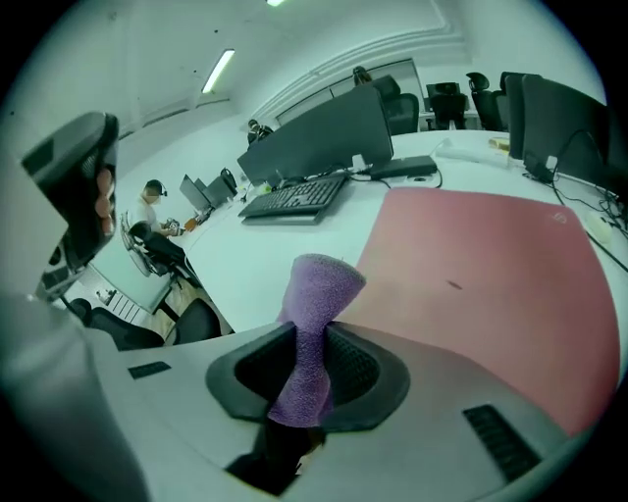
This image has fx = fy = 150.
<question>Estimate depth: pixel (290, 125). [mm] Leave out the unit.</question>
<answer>459</answer>
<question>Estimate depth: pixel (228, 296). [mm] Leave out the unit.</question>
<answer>280</answer>
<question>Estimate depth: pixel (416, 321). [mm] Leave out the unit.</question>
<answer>126</answer>
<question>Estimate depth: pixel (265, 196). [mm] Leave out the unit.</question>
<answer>547</answer>
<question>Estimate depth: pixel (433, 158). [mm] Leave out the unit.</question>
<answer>355</answer>
